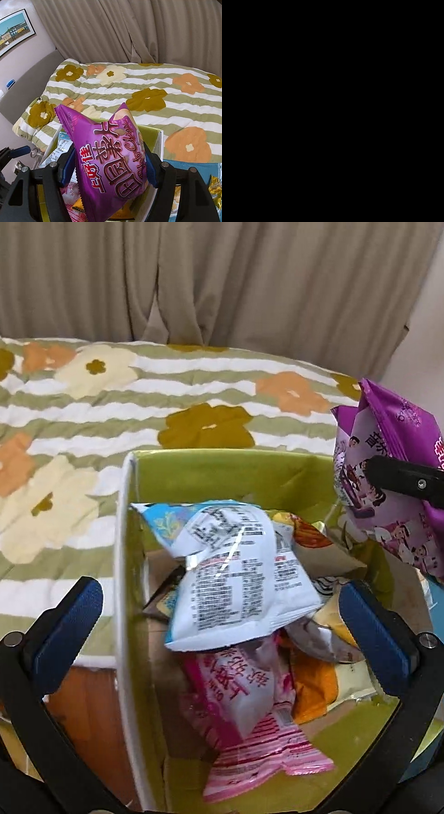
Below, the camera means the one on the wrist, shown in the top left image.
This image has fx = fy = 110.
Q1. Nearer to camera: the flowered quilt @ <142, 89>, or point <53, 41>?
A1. The flowered quilt @ <142, 89>

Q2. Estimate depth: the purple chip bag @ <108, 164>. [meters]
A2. 0.088m

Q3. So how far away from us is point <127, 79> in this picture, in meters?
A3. 0.862m

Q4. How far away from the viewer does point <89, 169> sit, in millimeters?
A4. 85mm

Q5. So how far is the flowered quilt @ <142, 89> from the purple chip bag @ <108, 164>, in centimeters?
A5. 72.2cm

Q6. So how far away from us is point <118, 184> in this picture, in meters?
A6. 0.083m

